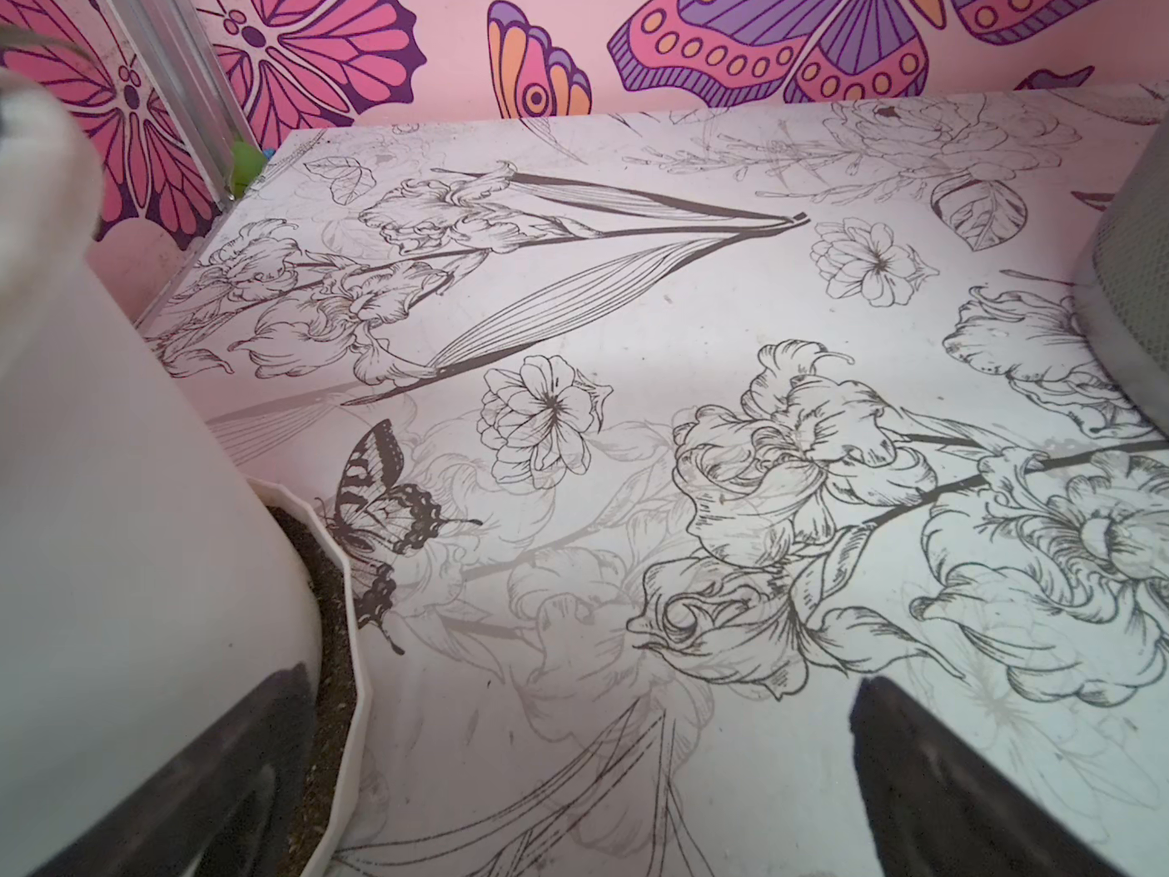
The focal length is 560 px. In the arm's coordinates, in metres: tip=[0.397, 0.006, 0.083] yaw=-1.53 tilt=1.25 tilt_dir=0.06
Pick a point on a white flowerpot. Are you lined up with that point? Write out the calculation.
White flowerpot: pixel (62, 584)
Going straight down, the gripper lands at: (600, 802)
Gap right in the picture ≈ -0.074 m
Gap up in the picture ≈ 0.008 m
Picture right, in the arm's axes = (cos(yaw), sin(yaw)) = (cos(-1.53), sin(-1.53)) = (0.041, -0.999)
Picture up, in the arm's axes = (-sin(yaw), cos(yaw)) = (0.999, 0.041)
Move = gap right × picture right + gap up × picture up = -0.074 × (0.041, -0.999) + 0.008 × (0.999, 0.041) = (0.005, 0.074) m
Target = tip + move = (0.397, 0.006) + (0.005, 0.074) = (0.402, 0.080) m
Length of the move = √(0.005² + 0.074²) = 0.074 m
Lined up (within 0.02 m)? 0.074 ≥ 0.02, so no
